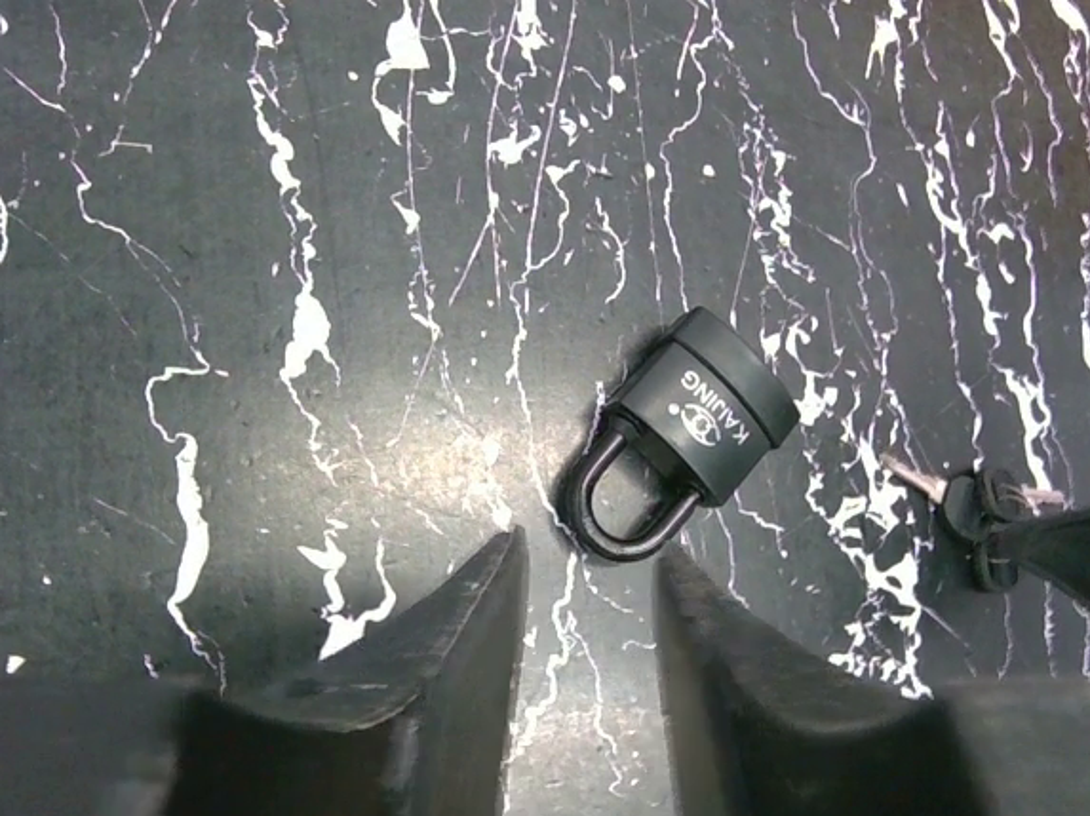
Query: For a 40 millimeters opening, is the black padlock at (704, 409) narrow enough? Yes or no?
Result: No
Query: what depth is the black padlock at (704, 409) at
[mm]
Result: The camera is 253 millimeters from the black padlock at (704, 409).
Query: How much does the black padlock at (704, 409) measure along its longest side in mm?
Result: It's about 88 millimeters long.
